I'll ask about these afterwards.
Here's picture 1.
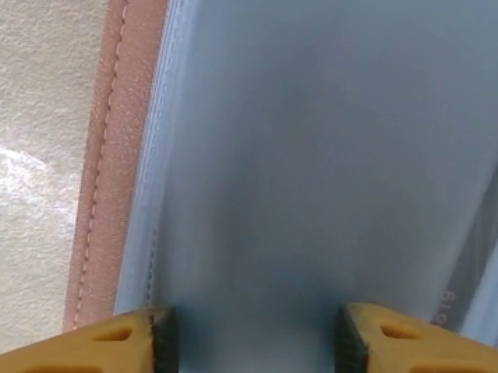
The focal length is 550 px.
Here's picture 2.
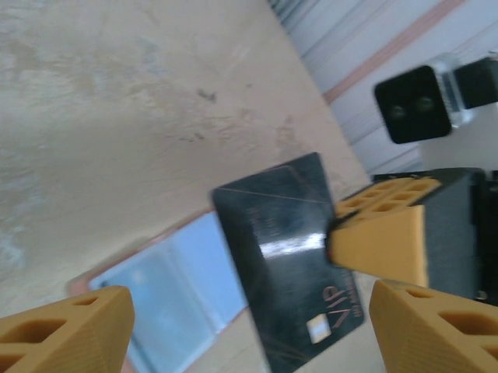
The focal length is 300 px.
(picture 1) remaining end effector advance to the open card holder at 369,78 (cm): 1.1
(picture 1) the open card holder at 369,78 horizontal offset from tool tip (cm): right: 1.7
